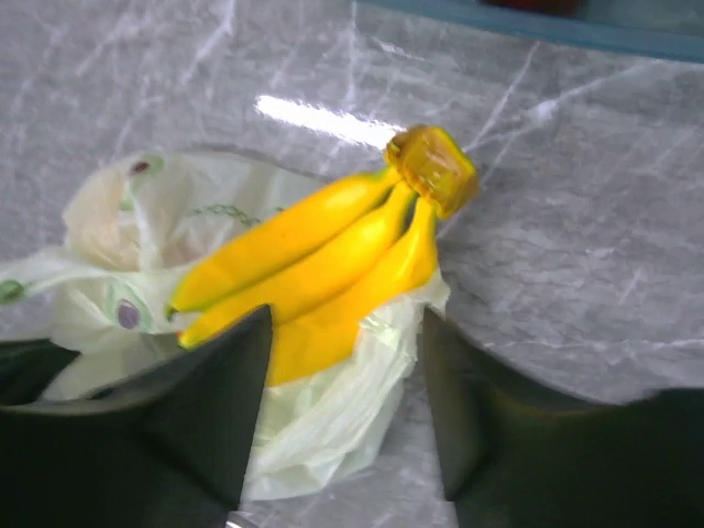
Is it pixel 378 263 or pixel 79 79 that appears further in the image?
pixel 79 79

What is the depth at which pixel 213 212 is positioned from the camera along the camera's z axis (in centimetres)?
32.2

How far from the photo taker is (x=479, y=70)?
0.30 m

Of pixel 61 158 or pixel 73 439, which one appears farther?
pixel 61 158

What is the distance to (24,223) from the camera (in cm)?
47.1

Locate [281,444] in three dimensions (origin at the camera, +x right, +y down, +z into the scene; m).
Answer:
(-0.050, 0.114, 0.267)

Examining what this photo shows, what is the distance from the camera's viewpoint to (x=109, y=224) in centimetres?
32.1

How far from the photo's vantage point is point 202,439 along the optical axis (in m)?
0.09

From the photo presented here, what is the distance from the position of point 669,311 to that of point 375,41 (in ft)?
0.92

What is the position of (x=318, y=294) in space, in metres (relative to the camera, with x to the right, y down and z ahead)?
(-0.027, 0.020, 0.275)

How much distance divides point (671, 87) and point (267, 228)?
0.27 m

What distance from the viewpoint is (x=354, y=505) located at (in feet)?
1.25

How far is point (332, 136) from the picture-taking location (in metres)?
0.34

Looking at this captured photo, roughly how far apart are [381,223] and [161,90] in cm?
26.3

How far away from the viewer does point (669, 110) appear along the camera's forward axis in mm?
270

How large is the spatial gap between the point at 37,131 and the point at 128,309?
28.4 centimetres

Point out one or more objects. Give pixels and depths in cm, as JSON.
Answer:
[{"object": "bag", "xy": [331, 422], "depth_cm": 26.0}, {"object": "bananas", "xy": [320, 276], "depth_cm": 27.4}]

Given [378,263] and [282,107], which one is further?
[282,107]
